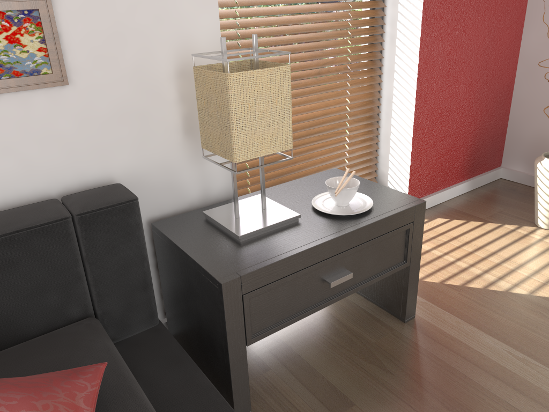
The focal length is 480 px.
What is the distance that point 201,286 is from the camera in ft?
3.77

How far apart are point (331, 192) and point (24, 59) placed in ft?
2.74

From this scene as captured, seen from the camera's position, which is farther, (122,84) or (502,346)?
(502,346)

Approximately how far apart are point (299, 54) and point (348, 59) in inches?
10.2

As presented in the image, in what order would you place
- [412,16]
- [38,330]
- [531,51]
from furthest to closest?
[531,51]
[412,16]
[38,330]

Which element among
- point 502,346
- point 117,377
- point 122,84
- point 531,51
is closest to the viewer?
point 117,377

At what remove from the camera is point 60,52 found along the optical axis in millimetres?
1111

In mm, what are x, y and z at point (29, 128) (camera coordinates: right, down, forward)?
(-583, -184, 1129)

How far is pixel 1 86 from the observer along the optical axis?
106 cm

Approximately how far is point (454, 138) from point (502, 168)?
1.72 feet

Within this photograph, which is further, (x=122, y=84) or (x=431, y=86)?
(x=431, y=86)

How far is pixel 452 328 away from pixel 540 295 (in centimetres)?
39

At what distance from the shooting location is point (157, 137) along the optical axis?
4.35 ft

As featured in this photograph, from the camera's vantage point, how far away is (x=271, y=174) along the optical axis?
197cm

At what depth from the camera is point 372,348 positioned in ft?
4.77

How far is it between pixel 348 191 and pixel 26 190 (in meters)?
0.84

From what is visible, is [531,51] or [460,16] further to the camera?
[531,51]

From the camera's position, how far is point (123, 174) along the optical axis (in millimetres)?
1300

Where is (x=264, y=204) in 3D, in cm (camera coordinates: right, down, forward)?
(-3, 0, 135)

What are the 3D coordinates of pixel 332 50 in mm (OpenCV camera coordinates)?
(238, -641, 1964)

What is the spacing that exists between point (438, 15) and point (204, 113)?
131 cm

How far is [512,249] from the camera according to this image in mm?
1966

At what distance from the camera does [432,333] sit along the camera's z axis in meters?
1.50
